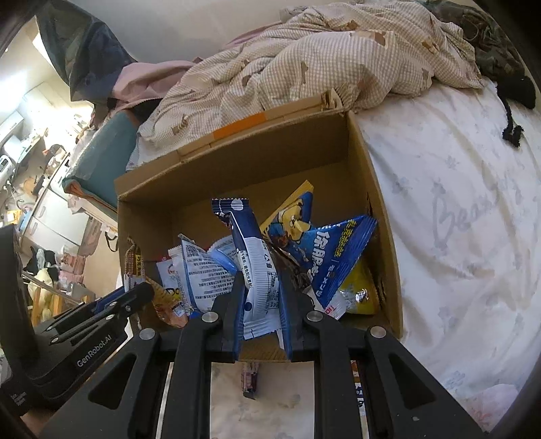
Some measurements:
**Question:** What's the distance to the blue triangular bag near column 335, row 250 from the camera position? A rough figure will do. Reply in plain English.
**Answer:** I'd estimate 14cm.

**Question:** What's the distance to the small packet near column 249, row 382 from the camera position? A rough figure will do. Reply in plain English.
**Answer:** I'd estimate 19cm.

**Question:** What's the distance to the box near column 379, row 215 from the camera position? A rough figure will do. Reply in plain English.
**Answer:** I'd estimate 13cm.

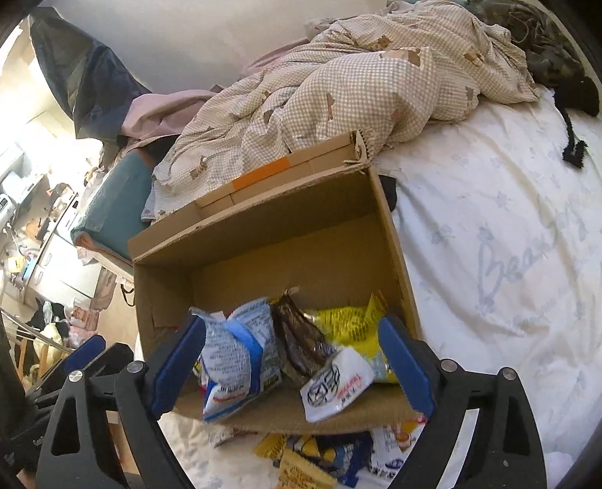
**Question:** What's the distance to the white pouch near column 336, row 382 from the camera position? A rough figure will do. Reply in plain English.
**Answer:** I'd estimate 17cm.

**Question:** What's the distance to the blue-and-white bag near column 235, row 362 from the camera position? A rough figure will do. Reply in plain English.
**Answer:** I'd estimate 17cm.

**Question:** What's the distance to pixel column 347, row 340 from the camera position? A rough figure will do. Reply in plain English.
**Answer:** I'd estimate 19cm.

